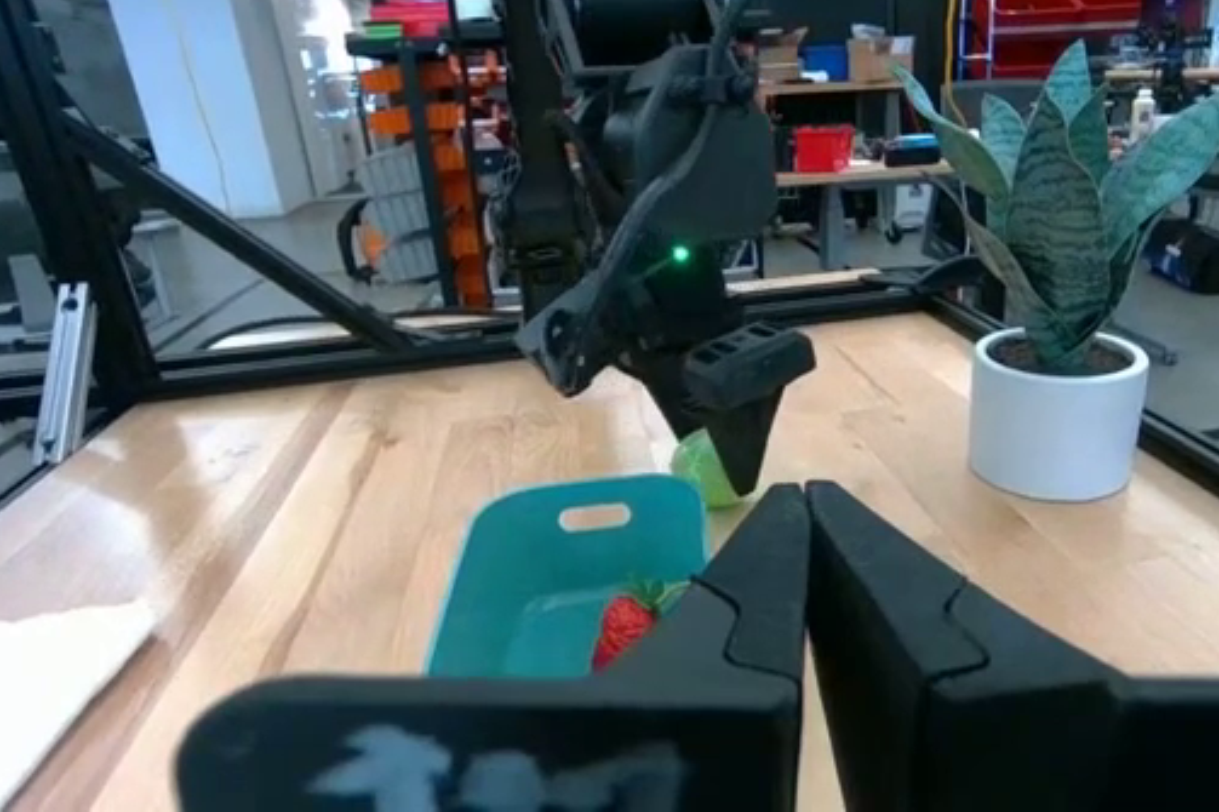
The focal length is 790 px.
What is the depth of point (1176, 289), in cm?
346.5
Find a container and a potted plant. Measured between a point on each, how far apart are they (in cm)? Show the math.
Container: at (539, 578), depth: about 37.0 cm
Potted plant: at (1077, 202), depth: about 37.2 cm
Difference in the image plane: about 31.1 cm
Depth difference = 37.2 - 37.0 = 0.2 cm
Total distance = sqrt(difference in the image plane^2 + depth difference^2) = sqrt(31.1^2 + 0.2^2) = 31.1 cm
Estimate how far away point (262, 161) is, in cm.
460.4
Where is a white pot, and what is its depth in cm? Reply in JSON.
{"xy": [1050, 422], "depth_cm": 42.8}
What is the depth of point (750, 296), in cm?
79.0
